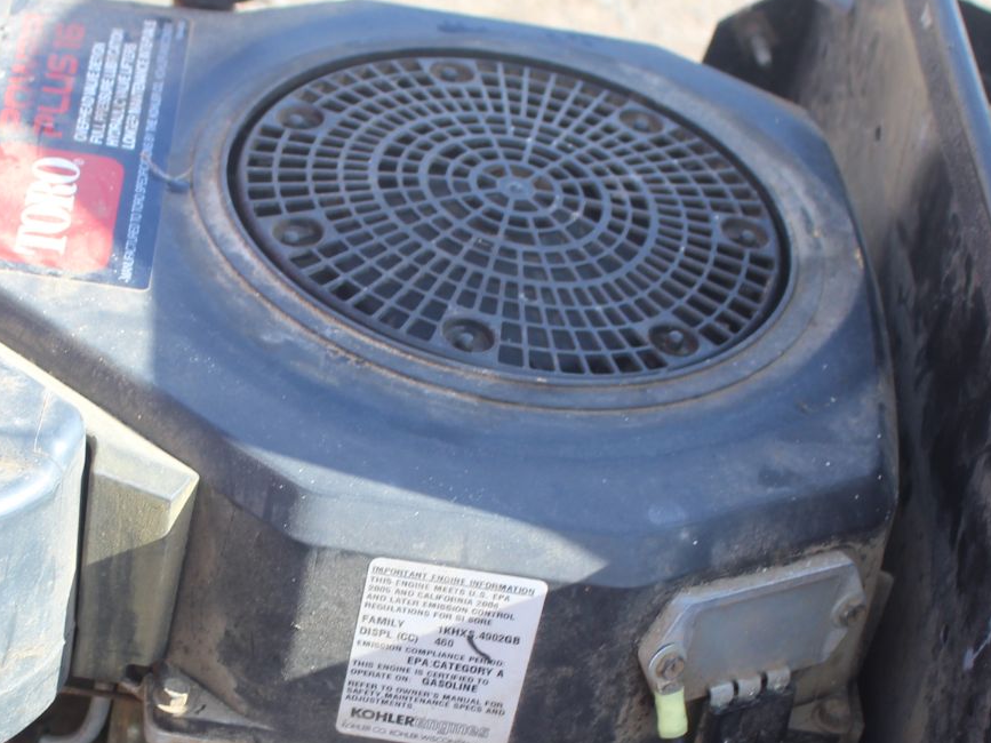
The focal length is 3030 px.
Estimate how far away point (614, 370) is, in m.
1.047
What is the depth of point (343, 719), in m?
1.028
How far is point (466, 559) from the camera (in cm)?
99.2
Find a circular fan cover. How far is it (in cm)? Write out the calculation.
Pixel: (511, 215)
Edges: (234, 154), (783, 281)
Size in pixels = √((783 - 234)² + (281 - 154)²) = 563 px
True size ≈ 20.4 cm
Depth = focal length × true size / size in pixels = 3030 × 20.4 / 563 = 109.8 cm
